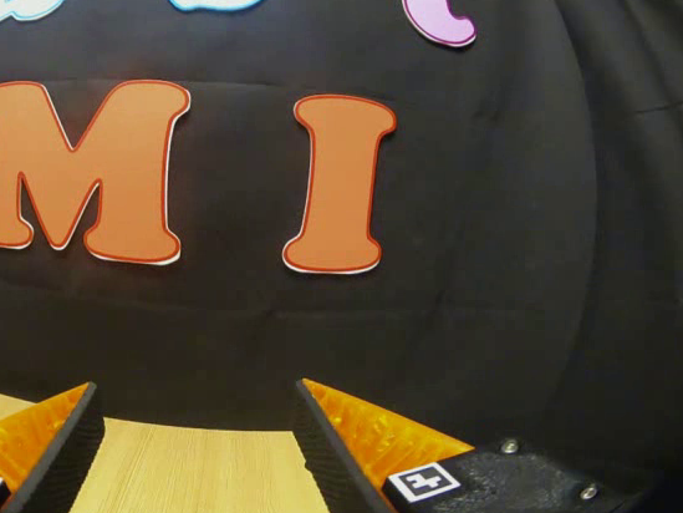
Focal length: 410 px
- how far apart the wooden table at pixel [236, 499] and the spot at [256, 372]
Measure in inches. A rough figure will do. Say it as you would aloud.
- Nine inches
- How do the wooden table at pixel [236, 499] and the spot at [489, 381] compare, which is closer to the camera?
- The wooden table at pixel [236, 499]
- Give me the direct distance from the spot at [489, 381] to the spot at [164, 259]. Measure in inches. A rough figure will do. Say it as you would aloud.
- Twenty-six inches
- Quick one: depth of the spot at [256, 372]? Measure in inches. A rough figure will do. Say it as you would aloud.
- Twenty-four inches
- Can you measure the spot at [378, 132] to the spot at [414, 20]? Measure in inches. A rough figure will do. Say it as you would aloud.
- Ten inches
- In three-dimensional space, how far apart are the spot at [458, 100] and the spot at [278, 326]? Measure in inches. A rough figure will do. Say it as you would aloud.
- Nineteen inches
